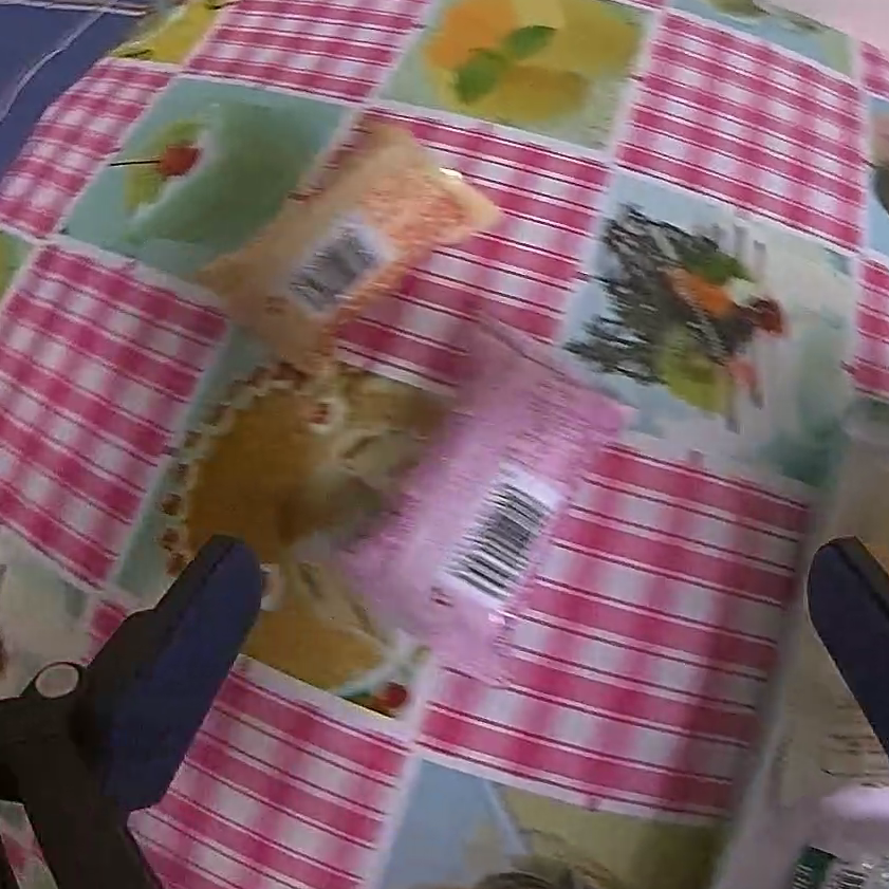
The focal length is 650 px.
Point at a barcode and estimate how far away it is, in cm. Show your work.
Location: (494, 557)
Edges: (476, 589), (529, 492)
Apparent span = √((529 - 476)² + (589 - 492)²) = 111 px
True span ≈ 3.2 cm
Depth = focal length · true span / apparent span = 650 · 3.2 / 111 = 18.7 cm
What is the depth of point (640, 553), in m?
0.215
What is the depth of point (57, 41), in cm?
32.1
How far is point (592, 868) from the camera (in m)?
0.166
